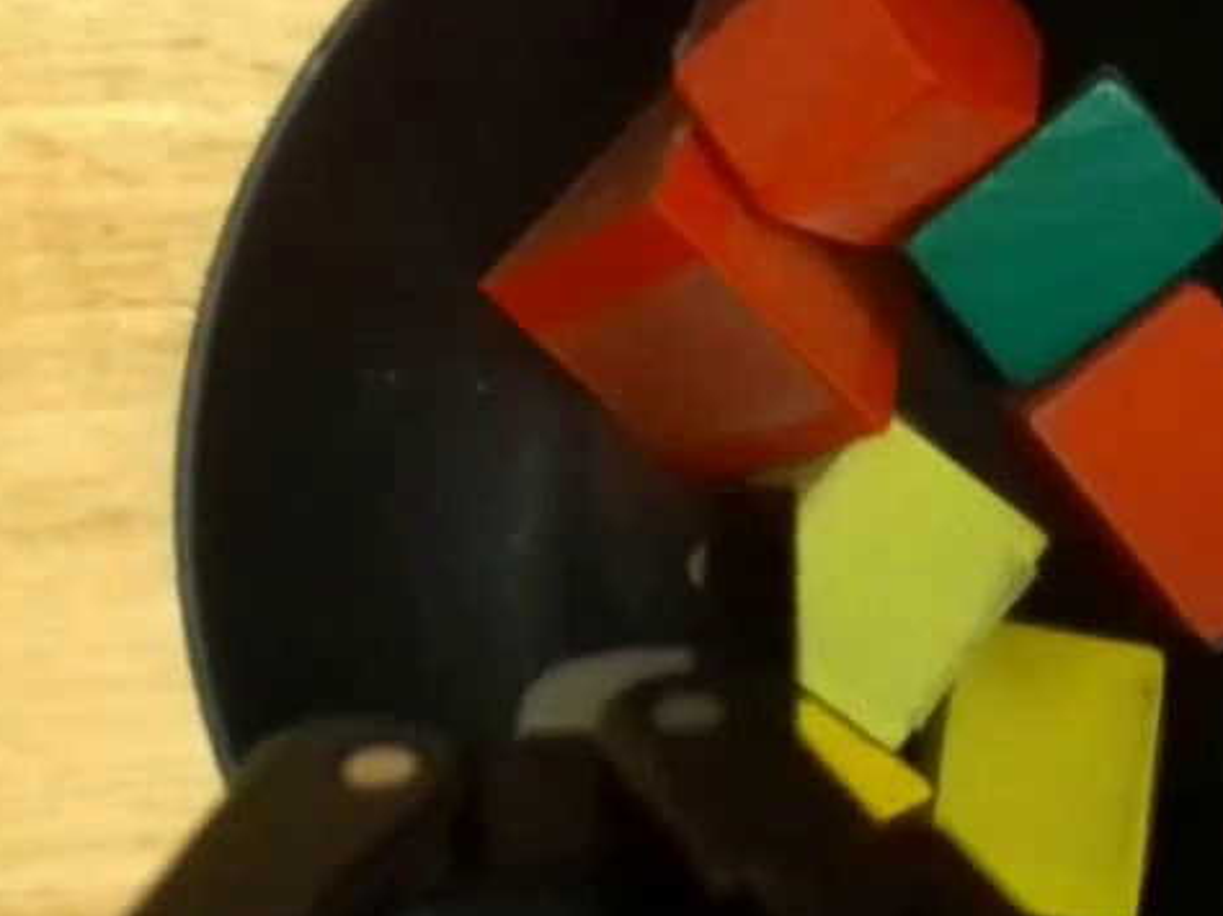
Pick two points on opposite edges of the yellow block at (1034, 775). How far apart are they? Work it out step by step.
True span ≈ 2.8 cm
Endpoints: (935, 761), (1155, 793)
Apparent span = √((1155 − 935)² + (793 − 761)²) = 222 px
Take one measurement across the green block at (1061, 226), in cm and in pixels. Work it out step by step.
True span ≈ 2.4 cm
Endpoints: (1005, 158), (1133, 313)
Apparent span = √((1133 − 1005)² + (313 − 158)²) = 201 px
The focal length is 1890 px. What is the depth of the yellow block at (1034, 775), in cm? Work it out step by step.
Depth = focal length × true span / apparent span = 1890 × 2.8 / 222 = 23.8 cm
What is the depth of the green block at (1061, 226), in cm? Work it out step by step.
Depth = focal length × true span / apparent span = 1890 × 2.4 / 201 = 22.6 cm
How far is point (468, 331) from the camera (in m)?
0.23
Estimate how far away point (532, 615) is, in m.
0.25
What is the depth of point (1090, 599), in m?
0.25
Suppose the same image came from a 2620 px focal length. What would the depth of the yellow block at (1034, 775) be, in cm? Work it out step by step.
Depth = focal length × true span / apparent span = 2620 × 2.8 / 222 = 33.0 cm
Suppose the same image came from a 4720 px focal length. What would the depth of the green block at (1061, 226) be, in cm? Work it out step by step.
Depth = focal length × true span / apparent span = 4720 × 2.4 / 201 = 56.4 cm
